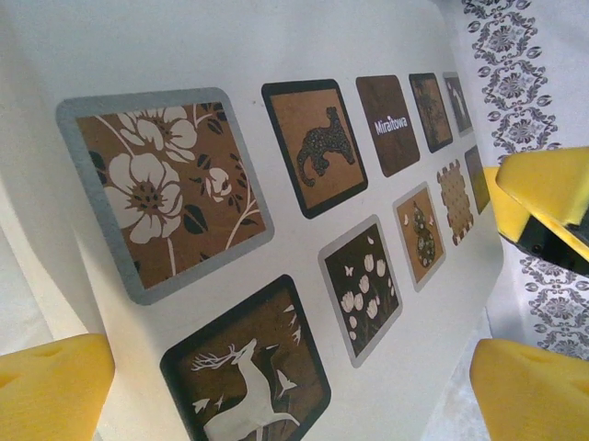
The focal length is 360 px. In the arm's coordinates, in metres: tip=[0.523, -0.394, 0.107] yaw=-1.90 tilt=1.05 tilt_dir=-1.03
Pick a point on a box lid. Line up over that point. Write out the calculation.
Box lid: pixel (276, 248)
Spot straight below the gripper: (291, 355)
Error right in the picture ≈ -0.011 m
Error up in the picture ≈ 0.026 m
Picture right, in the arm's axes = (cos(yaw), sin(yaw)) = (cos(-1.90), sin(-1.90)) = (-0.323, -0.946)
Picture up, in the arm's axes = (-sin(yaw), cos(yaw)) = (0.946, -0.323)
Move = error right × picture right + error up × picture up = -0.011 × (-0.323, -0.946) + 0.026 × (0.946, -0.323) = (0.028, 0.002) m
New position = tip + move = (0.523, -0.394) + (0.028, 0.002) = (0.551, -0.392) m
Distance to move = √(0.028² + 0.002²) = 0.028 m
Lined up before moving (within 0.02 m)? 0.028 ≥ 0.02, so no
